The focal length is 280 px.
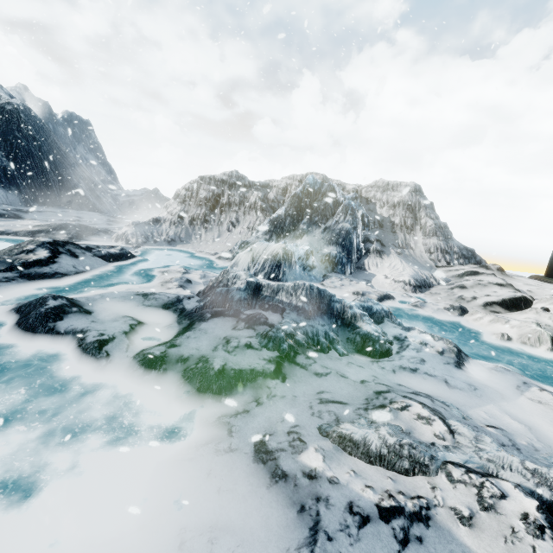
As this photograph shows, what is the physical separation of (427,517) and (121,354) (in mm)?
4834

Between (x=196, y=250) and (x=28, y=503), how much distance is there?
1400 cm

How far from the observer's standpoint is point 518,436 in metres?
3.98

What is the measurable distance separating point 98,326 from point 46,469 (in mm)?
2989

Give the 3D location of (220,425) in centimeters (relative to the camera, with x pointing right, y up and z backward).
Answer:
(-73, -195, -362)

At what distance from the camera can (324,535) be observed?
7.93 feet

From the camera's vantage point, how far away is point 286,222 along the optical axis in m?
16.0

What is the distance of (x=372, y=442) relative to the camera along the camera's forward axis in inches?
129

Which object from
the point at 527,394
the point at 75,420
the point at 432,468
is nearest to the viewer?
the point at 432,468

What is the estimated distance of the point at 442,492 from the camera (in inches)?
109

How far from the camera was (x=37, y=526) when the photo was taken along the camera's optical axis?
255 cm

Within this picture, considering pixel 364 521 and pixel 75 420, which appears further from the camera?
pixel 75 420

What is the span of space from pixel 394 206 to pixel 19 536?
19.4m

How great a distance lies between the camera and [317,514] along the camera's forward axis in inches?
102

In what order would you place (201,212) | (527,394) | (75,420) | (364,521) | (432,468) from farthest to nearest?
(201,212)
(527,394)
(75,420)
(432,468)
(364,521)

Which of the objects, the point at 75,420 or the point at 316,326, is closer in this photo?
the point at 75,420

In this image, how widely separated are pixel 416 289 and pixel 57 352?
12213 mm

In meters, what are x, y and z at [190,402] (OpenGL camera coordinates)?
(-1.25, -1.83, -4.04)

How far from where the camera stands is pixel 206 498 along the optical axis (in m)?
2.79

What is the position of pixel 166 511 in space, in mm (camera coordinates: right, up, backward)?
(-1075, -2290, -2699)

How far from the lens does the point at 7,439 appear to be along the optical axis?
11.1ft

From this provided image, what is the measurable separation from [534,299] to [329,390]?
9850 mm
